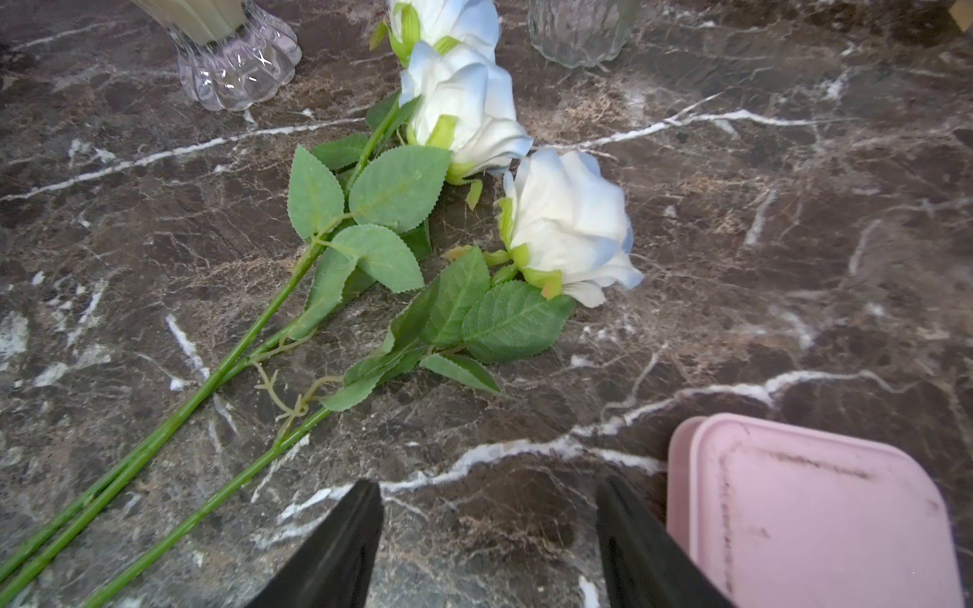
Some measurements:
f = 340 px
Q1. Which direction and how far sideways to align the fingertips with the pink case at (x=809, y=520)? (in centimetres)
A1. right: 12.0 centimetres

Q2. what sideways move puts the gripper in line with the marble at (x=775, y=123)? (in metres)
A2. right: 0.192 metres

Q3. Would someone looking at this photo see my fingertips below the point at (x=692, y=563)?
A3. no

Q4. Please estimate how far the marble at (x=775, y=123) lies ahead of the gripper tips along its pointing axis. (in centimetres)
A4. 19.1 centimetres

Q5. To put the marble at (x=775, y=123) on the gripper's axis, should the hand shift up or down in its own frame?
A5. up

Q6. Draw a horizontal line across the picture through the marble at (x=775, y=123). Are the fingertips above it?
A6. no

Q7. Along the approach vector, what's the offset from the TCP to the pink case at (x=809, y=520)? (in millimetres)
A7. 18 millimetres

